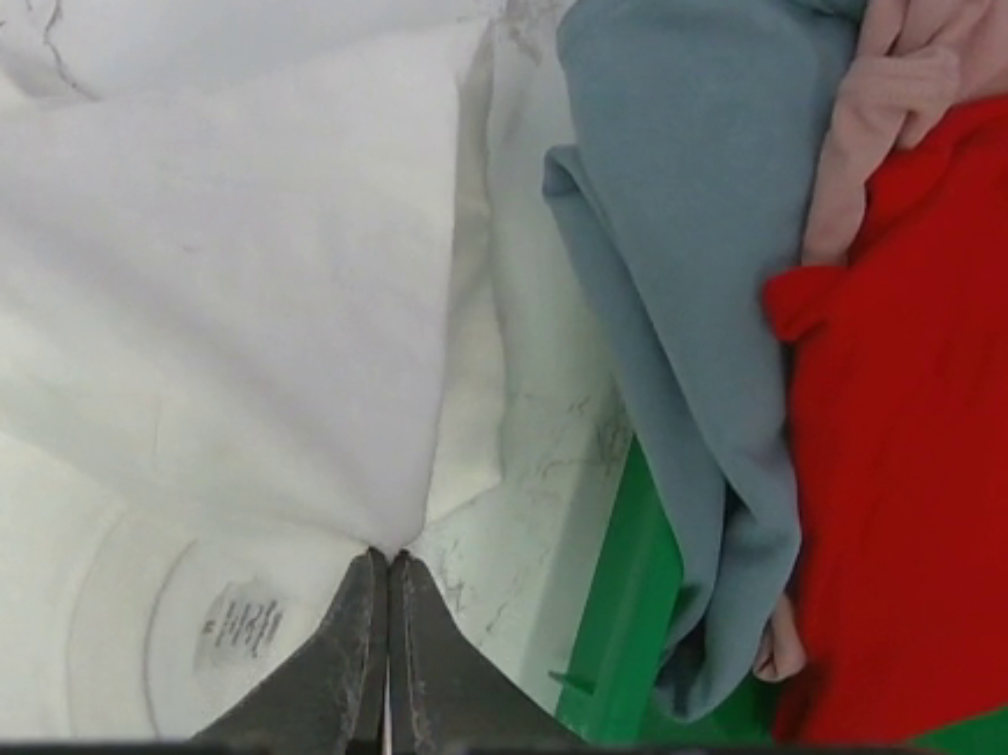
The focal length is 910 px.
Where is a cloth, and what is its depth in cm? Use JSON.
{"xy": [969, 422], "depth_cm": 28.0}
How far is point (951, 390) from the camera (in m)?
0.27
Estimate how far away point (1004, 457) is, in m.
0.29
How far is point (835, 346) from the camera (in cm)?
23.7
